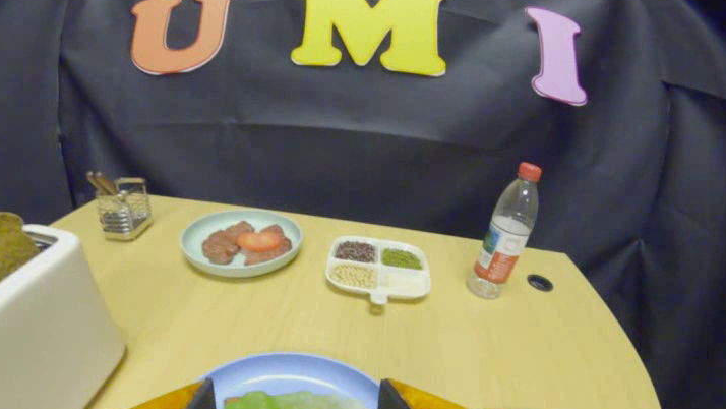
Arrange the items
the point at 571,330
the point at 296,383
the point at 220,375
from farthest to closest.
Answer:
1. the point at 571,330
2. the point at 296,383
3. the point at 220,375

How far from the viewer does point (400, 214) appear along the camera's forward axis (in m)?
0.809

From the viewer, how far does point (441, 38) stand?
2.185 feet

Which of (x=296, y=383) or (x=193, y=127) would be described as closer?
(x=296, y=383)

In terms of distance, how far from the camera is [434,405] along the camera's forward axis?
0.345ft

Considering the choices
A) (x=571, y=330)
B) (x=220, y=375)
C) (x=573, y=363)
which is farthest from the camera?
(x=571, y=330)

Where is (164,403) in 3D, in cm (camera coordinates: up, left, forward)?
(-8.8, 7.5, 8.7)

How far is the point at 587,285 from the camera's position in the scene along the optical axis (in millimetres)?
545

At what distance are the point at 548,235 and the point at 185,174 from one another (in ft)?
3.260

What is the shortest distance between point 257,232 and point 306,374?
31.5 centimetres

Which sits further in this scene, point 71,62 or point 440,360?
point 71,62

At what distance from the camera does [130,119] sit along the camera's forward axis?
2.230 feet

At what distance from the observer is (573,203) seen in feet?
2.529

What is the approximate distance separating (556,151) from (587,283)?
1.272 feet

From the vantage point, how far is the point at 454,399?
10.99 inches

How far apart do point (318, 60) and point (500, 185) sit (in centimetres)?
55.4

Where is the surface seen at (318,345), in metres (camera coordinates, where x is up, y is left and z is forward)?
(-0.180, 0.046, 0.334)

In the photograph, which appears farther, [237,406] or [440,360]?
[440,360]

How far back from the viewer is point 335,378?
266mm

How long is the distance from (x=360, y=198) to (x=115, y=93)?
74.3 cm

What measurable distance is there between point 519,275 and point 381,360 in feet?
1.204

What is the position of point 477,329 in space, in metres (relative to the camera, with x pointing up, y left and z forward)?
(-0.190, -0.167, 0.406)

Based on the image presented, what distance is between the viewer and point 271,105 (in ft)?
2.348
